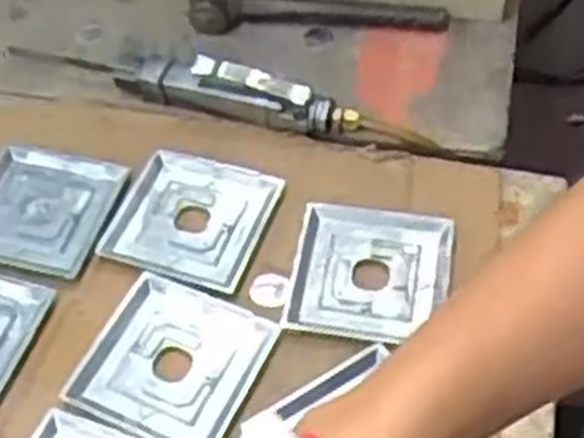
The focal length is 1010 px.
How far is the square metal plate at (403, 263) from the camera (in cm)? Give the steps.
Endpoints: (293, 264), (449, 285)
Real size ≈ 9.3 cm
Size in the image = sqrt((449 - 293)^2 + (285 - 264)^2) = 157 px
Distance = focal length * real size / size in the image = 1010 * 9.3 / 157 = 59.8 cm
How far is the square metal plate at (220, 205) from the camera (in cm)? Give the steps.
Endpoints: (123, 198), (260, 239)
Real size ≈ 8.9 cm
Size in the image = sqrt((260 - 123)^2 + (239 - 198)^2) = 143 px
Distance = focal length * real size / size in the image = 1010 * 8.9 / 143 = 62.9 cm
